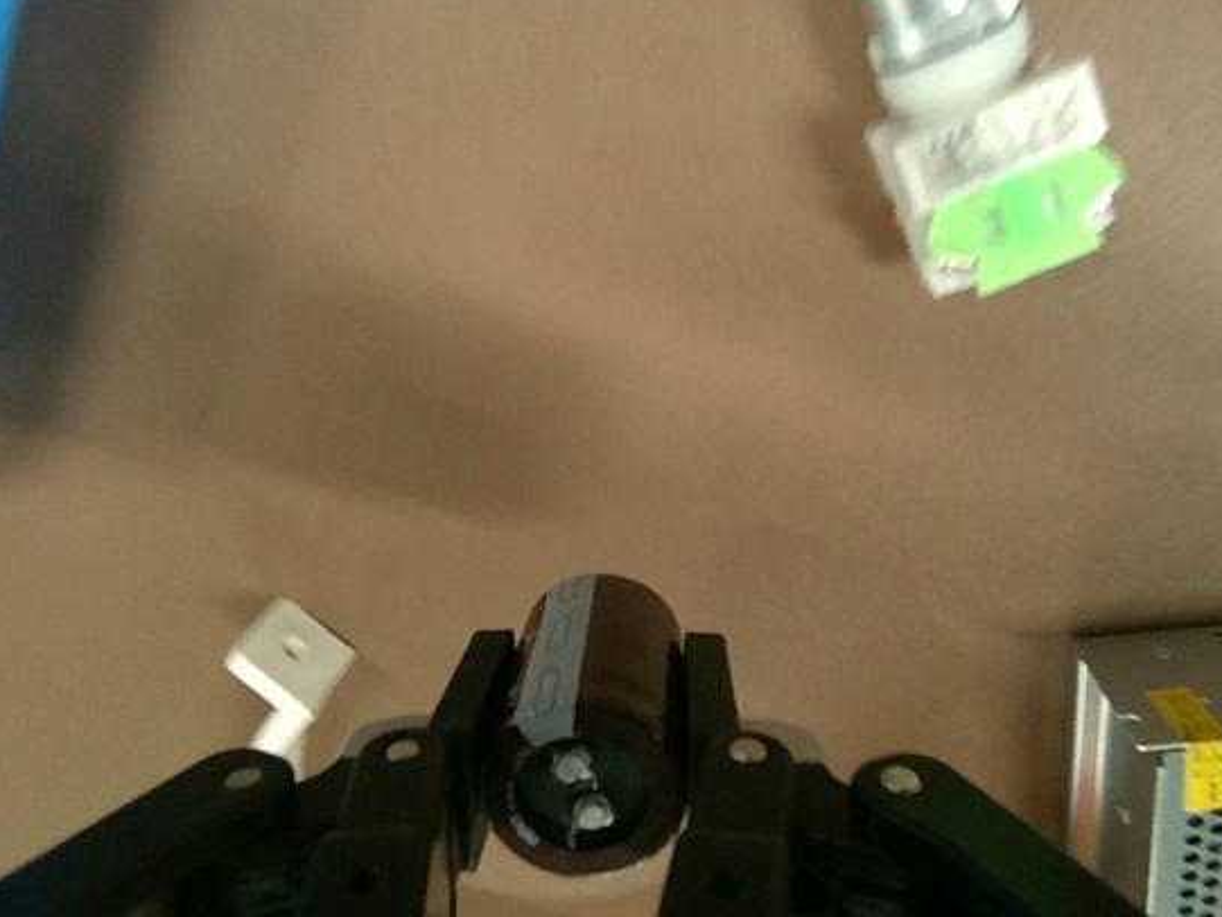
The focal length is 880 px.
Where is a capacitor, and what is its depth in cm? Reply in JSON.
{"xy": [586, 760], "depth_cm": 12.9}
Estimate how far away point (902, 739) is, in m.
0.249
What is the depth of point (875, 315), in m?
0.202
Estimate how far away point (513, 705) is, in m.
0.133
